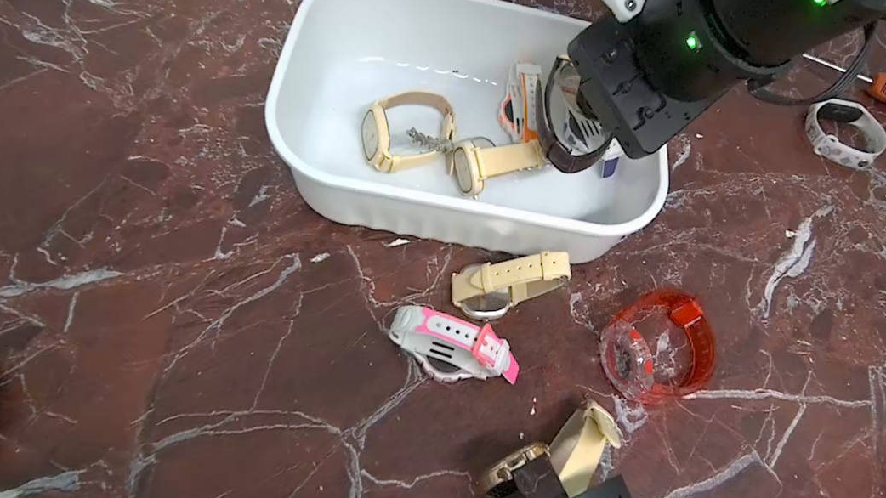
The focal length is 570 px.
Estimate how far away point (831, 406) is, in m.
0.381
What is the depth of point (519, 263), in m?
0.339
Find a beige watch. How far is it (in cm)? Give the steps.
Location: (493, 286)
Endpoints: (453, 298), (570, 276)
Size in pixels = √((570 − 453)² + (298 − 276)²) = 119 px
Actual size ≈ 7.3 cm
Distance = focal length × actual size / size in pixels = 570 × 7.3 / 119 = 35.0 cm
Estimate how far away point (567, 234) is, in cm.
33.2
